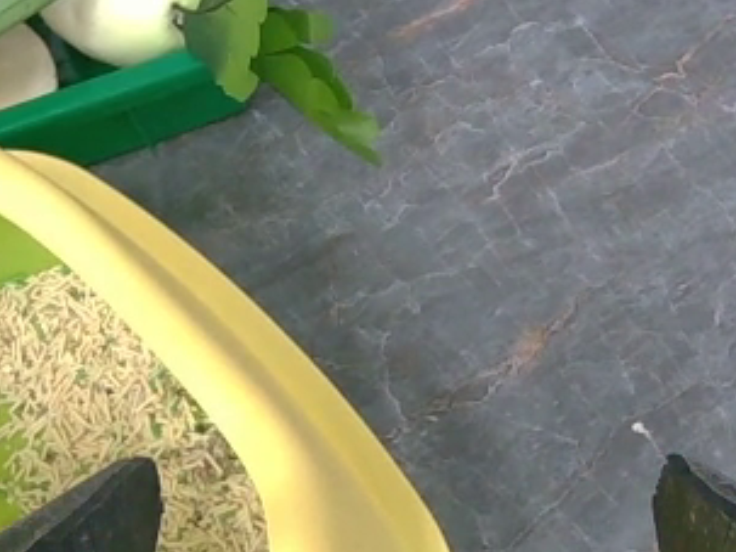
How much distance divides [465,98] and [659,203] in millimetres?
102

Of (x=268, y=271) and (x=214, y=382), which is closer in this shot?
(x=214, y=382)

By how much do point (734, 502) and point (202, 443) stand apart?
0.284 metres

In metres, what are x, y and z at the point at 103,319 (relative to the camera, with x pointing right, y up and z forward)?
(-0.111, -0.019, 0.405)

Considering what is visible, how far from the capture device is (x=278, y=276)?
1.392 feet

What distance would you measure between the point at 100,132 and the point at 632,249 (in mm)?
237

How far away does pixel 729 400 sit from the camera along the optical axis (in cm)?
38.3

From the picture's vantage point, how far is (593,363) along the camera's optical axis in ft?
1.294

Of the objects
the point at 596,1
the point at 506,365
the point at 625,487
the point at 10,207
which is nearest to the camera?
the point at 10,207

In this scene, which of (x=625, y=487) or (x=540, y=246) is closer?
(x=625, y=487)

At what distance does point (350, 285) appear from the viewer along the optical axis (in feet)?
1.375

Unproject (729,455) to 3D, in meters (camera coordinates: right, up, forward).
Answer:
(0.147, -0.073, 0.374)

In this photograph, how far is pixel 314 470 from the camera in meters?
0.256

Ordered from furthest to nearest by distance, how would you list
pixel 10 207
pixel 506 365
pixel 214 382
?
pixel 506 365 → pixel 10 207 → pixel 214 382

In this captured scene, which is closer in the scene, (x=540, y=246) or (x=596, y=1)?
(x=540, y=246)

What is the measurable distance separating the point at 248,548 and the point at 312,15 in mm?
205

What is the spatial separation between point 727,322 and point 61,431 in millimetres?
284

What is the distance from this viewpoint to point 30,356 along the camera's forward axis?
0.409 m

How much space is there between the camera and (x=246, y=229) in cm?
43.5

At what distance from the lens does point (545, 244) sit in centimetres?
41.8

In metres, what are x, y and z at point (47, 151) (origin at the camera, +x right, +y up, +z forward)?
(-0.138, 0.053, 0.423)

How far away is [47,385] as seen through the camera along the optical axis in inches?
15.93

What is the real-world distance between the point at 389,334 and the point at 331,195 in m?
0.072
